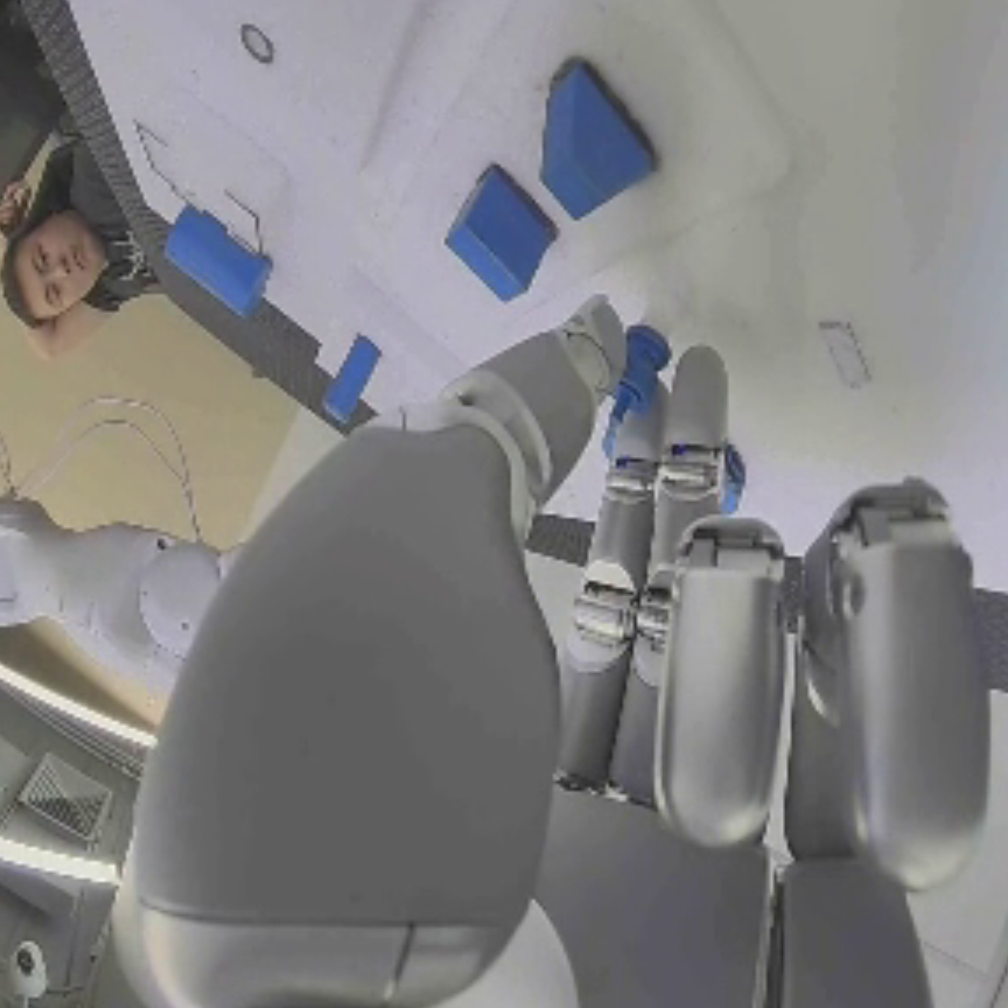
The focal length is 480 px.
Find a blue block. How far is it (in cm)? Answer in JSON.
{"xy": [589, 152], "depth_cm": 7.6}
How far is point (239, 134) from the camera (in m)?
0.147
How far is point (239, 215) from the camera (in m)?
0.165
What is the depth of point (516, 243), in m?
0.108
